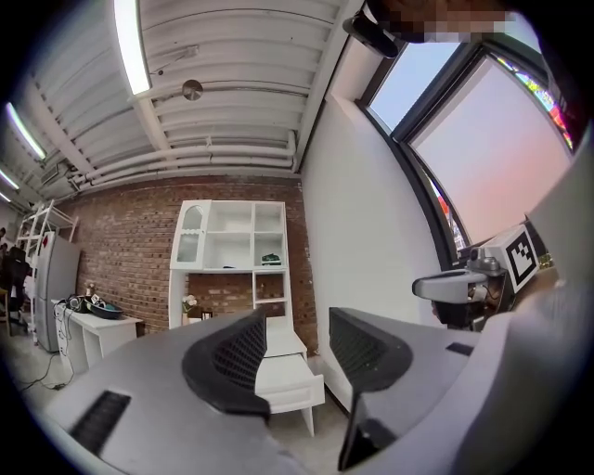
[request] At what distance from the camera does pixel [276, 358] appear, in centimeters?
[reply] 65.1
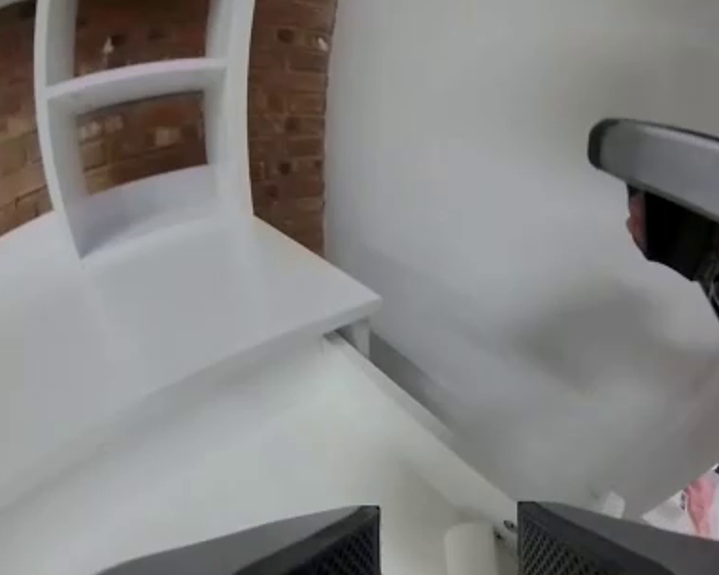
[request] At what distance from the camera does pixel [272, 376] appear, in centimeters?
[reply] 28.4
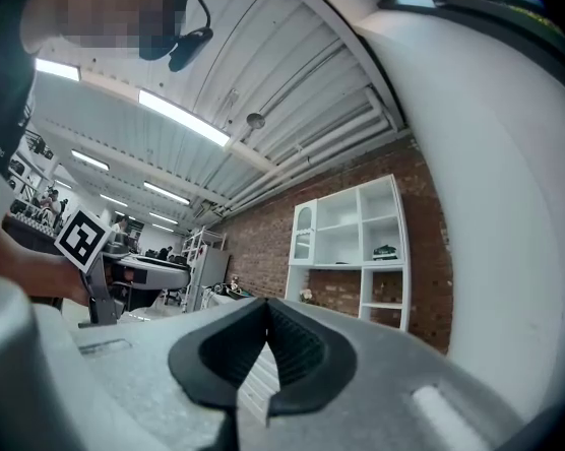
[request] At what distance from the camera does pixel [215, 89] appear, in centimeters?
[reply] 140.1
